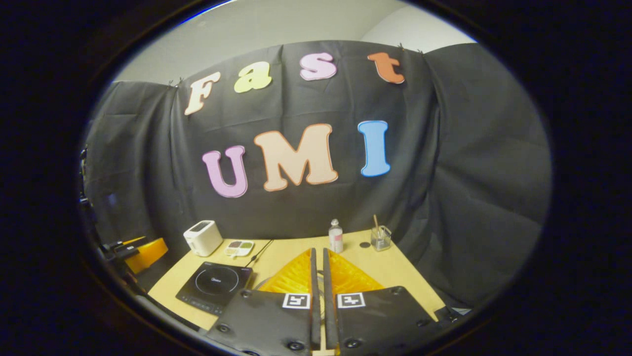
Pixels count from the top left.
Tell me the distance from the camera to point (223, 198).
0.774 metres
How far is point (364, 104) from me, looking through this camera?
0.744 metres
Point (204, 124) — depth?
0.679 metres
does point (327, 185) exceed 2 metres in distance from the camera
(Y/N)
N
Camera distance of point (418, 228)?
0.818 metres
So how far away from us is point (441, 241) in this picture?
0.660 metres
Along the viewing direction, how far away is point (378, 233)?
0.649 metres
